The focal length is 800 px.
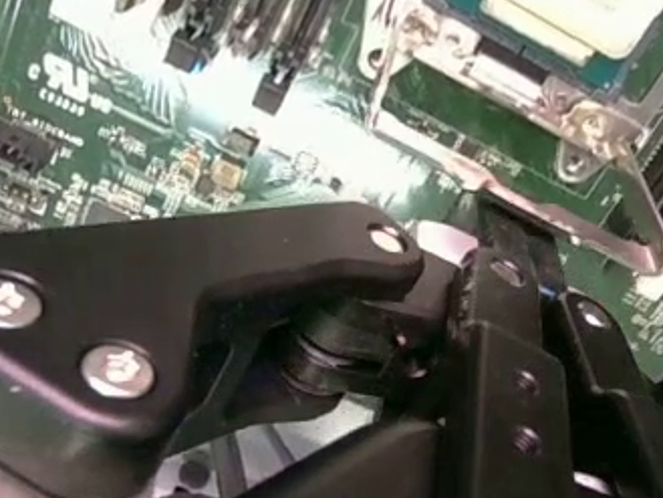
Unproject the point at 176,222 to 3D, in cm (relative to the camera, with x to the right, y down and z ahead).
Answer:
(-1.8, -0.3, 10.0)

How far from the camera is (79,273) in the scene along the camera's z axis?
84 mm

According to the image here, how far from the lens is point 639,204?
19.6cm

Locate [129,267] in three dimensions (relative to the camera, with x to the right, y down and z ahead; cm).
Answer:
(-2.1, 0.2, 8.8)

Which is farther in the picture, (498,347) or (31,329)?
(498,347)

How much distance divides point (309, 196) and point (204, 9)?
5.4 centimetres

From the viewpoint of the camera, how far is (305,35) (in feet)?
0.626

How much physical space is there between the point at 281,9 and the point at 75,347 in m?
0.131

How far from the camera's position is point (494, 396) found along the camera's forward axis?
0.089 m

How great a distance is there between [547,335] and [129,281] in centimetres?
7.3

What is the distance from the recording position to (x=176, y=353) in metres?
0.080

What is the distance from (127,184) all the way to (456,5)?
0.319ft

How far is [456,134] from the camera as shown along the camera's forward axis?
20.0cm

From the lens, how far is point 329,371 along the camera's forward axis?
0.118 m

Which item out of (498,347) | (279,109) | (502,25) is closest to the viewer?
(498,347)

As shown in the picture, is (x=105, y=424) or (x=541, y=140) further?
(x=541, y=140)

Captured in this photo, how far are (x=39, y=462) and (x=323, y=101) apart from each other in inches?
5.59

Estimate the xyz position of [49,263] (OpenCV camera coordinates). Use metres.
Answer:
(-0.028, 0.001, 0.083)

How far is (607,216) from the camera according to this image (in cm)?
20.5

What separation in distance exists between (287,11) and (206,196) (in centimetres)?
5.4

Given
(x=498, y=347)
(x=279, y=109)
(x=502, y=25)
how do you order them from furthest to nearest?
(x=279, y=109) > (x=502, y=25) > (x=498, y=347)

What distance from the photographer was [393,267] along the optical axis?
0.381ft

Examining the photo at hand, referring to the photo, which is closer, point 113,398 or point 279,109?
point 113,398
